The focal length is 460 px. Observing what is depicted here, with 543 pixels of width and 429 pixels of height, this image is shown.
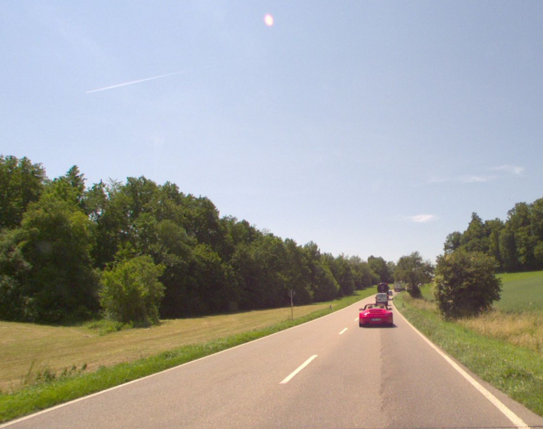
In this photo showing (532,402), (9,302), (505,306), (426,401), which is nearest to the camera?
(532,402)

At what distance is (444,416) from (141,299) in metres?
47.5

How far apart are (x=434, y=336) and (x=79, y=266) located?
55.8 m

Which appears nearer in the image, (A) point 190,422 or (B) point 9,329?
(A) point 190,422

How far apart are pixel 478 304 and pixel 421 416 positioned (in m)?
29.2

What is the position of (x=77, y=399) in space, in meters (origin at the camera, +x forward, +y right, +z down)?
(8.80, -3.39, 3.32)

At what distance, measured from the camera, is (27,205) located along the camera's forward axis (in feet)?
249

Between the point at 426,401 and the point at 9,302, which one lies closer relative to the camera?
the point at 426,401

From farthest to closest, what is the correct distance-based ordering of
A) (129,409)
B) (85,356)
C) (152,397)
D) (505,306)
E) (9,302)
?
(9,302), (505,306), (85,356), (152,397), (129,409)

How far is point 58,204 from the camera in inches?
2502

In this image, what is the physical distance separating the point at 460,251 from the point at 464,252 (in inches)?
11.0

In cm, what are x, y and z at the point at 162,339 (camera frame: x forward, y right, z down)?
(3121, -679, 811)

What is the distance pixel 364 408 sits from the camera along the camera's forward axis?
6.00 m

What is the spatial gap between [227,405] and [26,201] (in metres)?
76.1

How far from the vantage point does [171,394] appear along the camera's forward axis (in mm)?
8407

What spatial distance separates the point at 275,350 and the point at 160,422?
876cm

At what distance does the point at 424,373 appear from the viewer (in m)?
8.49

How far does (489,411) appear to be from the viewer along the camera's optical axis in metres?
5.28

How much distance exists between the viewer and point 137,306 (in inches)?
1913

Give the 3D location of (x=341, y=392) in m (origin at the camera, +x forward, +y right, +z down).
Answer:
(7.15, 1.15, 2.88)

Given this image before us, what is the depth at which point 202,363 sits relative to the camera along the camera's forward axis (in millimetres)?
12598

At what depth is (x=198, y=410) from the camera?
22.2ft

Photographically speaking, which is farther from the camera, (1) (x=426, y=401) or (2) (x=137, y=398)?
(2) (x=137, y=398)
